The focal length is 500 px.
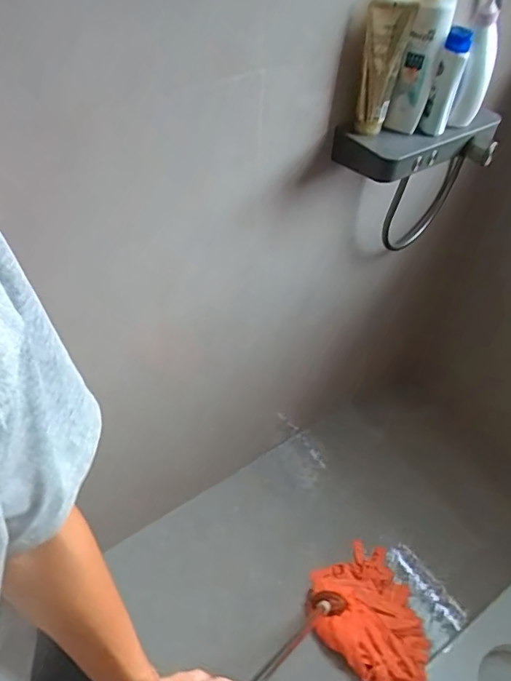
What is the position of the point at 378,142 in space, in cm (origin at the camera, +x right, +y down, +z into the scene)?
(21.8, -35.0, 87.7)

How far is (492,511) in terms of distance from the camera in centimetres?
174.3

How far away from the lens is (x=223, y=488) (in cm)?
153.0

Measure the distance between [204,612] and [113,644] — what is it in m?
1.054

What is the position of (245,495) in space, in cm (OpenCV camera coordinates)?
(-3.0, 47.4, 151.5)

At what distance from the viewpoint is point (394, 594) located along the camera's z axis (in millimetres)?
1337

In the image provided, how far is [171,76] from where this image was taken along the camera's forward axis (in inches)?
26.46

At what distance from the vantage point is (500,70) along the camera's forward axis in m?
1.242

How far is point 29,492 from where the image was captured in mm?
299

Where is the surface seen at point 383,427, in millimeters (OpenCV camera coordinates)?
(495, 337, 1926)

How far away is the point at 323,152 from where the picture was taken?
0.926 meters

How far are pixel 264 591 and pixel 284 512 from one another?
0.730 ft

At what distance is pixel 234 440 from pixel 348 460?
1.614 ft

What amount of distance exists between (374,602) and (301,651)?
0.736 ft

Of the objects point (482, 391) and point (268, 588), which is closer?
point (268, 588)

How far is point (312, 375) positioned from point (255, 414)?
0.336m

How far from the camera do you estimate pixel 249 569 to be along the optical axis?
4.610 feet

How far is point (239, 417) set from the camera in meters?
2.090

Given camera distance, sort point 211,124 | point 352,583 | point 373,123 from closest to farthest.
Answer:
point 211,124 < point 373,123 < point 352,583

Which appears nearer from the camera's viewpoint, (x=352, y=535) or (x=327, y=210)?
(x=327, y=210)

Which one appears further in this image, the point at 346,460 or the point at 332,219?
the point at 346,460

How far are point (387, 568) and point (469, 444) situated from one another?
646 millimetres

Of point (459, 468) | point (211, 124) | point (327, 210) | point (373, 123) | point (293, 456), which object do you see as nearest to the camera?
point (211, 124)
